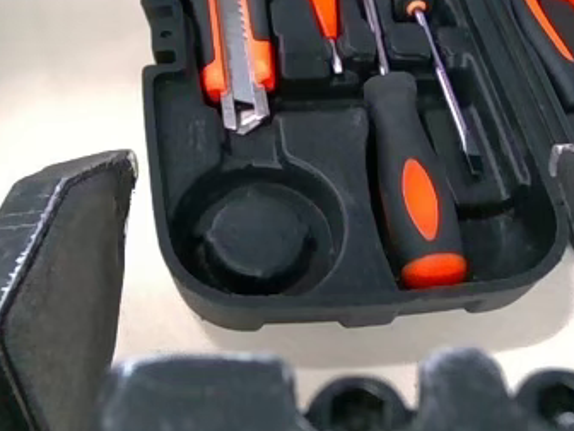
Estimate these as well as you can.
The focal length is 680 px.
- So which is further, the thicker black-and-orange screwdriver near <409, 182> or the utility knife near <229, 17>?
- The utility knife.
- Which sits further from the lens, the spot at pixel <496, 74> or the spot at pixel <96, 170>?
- The spot at pixel <496, 74>.
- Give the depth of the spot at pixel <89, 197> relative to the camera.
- 80 mm.
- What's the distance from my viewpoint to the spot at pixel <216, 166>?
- 244 mm.
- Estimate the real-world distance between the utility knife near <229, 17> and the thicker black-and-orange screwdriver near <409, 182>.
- 103 mm.
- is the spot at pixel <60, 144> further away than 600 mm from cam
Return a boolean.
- False
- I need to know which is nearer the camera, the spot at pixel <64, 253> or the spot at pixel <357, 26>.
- The spot at pixel <64, 253>.
